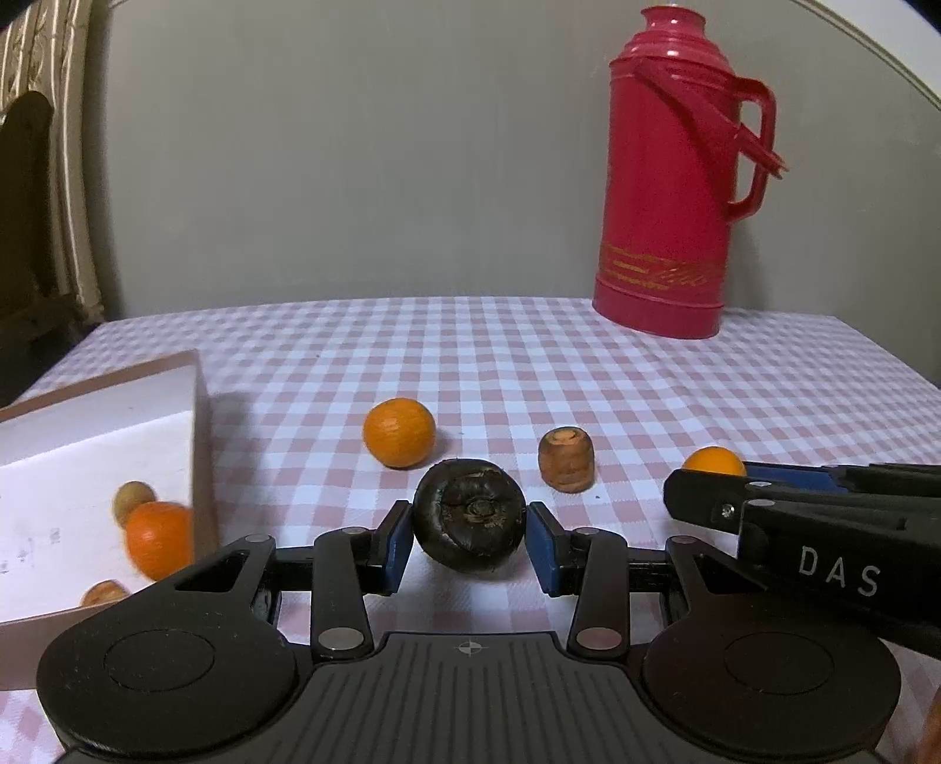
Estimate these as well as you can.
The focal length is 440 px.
[INFO] the small orange fruit near 400,425 breadth (mm): 38
[INFO] greater camera distance (the small orange fruit near 400,425, the tangerine near 720,460): small orange fruit
[INFO] farther of the dark round fruit near 469,508 and the tall red thermos jug: tall red thermos jug
